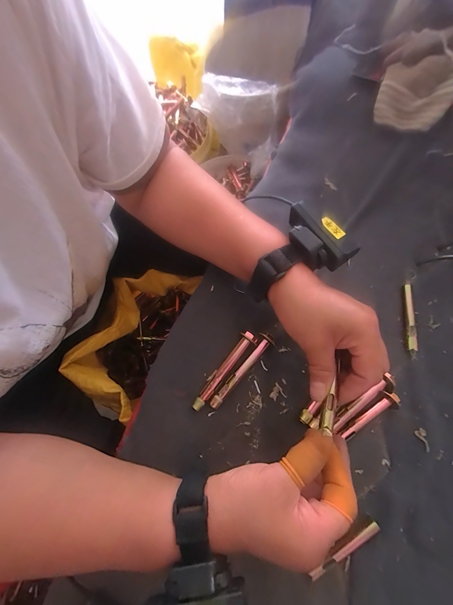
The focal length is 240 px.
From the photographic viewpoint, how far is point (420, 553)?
0.817 feet

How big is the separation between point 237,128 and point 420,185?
1.400 feet

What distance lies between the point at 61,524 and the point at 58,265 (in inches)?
8.42

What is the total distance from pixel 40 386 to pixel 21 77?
41.4 cm

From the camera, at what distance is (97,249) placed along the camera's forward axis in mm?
304

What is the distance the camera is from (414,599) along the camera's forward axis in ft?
0.789

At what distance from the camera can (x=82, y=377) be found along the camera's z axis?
0.354m

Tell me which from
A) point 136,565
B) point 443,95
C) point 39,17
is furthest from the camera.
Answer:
point 443,95

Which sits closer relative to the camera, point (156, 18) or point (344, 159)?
point (344, 159)

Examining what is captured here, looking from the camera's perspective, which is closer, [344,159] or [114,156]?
[114,156]

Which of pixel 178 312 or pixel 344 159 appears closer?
pixel 344 159

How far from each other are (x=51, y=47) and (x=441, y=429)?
19.03 inches

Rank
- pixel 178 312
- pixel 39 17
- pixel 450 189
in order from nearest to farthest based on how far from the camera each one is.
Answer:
pixel 39 17 < pixel 450 189 < pixel 178 312

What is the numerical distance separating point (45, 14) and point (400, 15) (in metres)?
0.498

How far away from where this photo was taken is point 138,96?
0.790 ft

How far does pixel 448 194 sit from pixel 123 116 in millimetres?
429

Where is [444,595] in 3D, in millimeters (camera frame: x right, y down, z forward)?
(215, 288, 241)

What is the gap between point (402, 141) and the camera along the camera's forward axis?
337 mm

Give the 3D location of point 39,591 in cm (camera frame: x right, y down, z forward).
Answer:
(-46.6, 72.0, 61.1)

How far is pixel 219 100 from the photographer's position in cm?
56.0

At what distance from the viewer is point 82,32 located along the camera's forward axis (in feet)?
0.563

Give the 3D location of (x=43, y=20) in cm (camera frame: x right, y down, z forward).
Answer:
(-11.2, -17.3, 15.0)

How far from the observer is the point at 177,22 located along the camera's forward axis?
2.664ft
